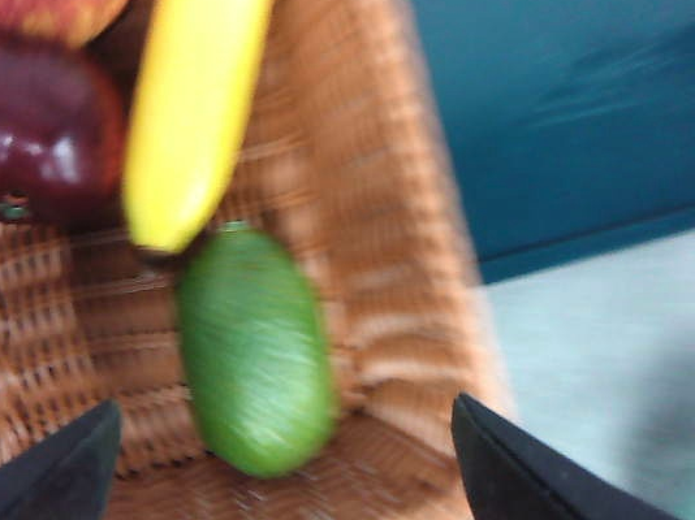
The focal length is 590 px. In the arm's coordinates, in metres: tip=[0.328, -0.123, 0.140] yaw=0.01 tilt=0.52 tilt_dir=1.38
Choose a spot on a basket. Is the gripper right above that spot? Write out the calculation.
Basket: pixel (1, 329)
Where the gripper would land: (271, 398)
Error right in the image ≈ -0.095 m
Error up in the image ≈ 0.023 m
Image right, in the arm's axes = (cos(yaw), sin(yaw)) = (cos(0.01), sin(0.01)) = (1.000, 0.010)
Image up, in the arm's axes = (-sin(yaw), cos(yaw)) = (-0.010, 1.000)
Move = error right × image right + error up × image up = -0.095 × (1.000, 0.010) + 0.023 × (-0.010, 1.000) = (-0.095, 0.022) m
Goal = tip + move = (0.328, -0.123) + (-0.095, 0.022) = (0.233, -0.101) m
Distance to move = √((-0.095)² + 0.022²) = 0.098 m
Lined up (within 0.02 m)? 0.098 ≥ 0.02, so no
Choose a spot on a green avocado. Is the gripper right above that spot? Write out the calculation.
Green avocado: pixel (254, 342)
Where the gripper would land: (271, 398)
Error right in the image ≈ -0.006 m
Error up in the image ≈ 0.016 m
Image right, in the arm's axes = (cos(yaw), sin(yaw)) = (cos(0.01), sin(0.01)) = (1.000, 0.010)
Image up, in the arm's axes = (-sin(yaw), cos(yaw)) = (-0.010, 1.000)
Move = error right × image right + error up × image up = -0.006 × (1.000, 0.010) + 0.016 × (-0.010, 1.000) = (-0.006, 0.016) m
Goal = tip + move = (0.328, -0.123) + (-0.006, 0.016) = (0.322, -0.107) m
Distance to move = √((-0.006)² + 0.016²) = 0.017 m
Lined up (within 0.02 m)? 0.017 < 0.02, so yes
